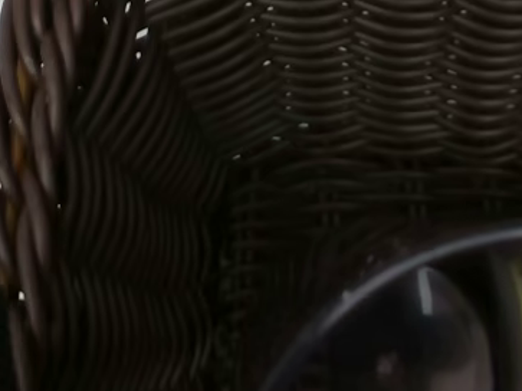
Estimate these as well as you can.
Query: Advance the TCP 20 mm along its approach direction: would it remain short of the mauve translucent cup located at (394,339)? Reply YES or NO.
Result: YES
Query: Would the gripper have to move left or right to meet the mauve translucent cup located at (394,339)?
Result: right
